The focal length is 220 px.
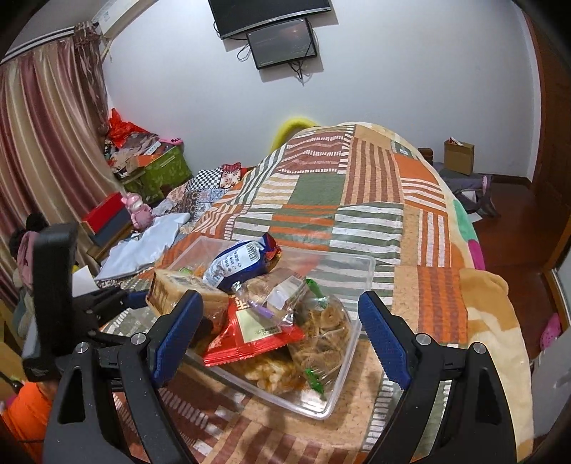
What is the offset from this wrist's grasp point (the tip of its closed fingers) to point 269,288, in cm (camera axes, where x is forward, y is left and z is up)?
(5.0, 0.9, -0.6)

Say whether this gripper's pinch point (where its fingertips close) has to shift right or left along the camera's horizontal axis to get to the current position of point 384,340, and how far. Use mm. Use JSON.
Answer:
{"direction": "right", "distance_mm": 43}

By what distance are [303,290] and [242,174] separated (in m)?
0.920

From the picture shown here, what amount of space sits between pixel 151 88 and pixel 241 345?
2066 mm

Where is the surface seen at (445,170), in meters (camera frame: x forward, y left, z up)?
(1.046, -1.043, 0.417)

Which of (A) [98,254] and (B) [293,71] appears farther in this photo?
(B) [293,71]

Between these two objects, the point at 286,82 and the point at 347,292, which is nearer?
the point at 347,292

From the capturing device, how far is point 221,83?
1.264 meters

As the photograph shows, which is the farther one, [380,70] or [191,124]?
[191,124]

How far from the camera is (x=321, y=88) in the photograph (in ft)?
3.853

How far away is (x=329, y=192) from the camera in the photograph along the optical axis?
1.458 ft

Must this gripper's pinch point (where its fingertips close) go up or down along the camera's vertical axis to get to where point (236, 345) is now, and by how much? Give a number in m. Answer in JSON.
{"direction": "down", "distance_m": 0.052}

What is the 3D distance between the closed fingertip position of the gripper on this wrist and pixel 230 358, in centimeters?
7.8

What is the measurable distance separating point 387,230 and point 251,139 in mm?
1449

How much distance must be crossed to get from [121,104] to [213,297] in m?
2.341

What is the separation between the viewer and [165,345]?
68 mm

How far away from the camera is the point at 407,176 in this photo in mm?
415

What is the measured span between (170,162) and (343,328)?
179.5 cm

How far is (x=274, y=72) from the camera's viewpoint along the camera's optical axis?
1157 millimetres

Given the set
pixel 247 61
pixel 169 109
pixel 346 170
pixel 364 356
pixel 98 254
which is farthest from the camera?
pixel 169 109

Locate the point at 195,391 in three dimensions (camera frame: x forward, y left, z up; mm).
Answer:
(193, 96, -176)

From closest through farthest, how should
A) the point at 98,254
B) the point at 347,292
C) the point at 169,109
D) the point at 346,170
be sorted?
1. the point at 347,292
2. the point at 346,170
3. the point at 98,254
4. the point at 169,109

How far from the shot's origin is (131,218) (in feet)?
3.491

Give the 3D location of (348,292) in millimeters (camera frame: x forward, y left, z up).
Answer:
(270, -90, -72)

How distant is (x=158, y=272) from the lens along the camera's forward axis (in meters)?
0.195

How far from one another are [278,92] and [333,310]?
1.493 meters

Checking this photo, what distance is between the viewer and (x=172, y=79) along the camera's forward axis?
4.148 feet
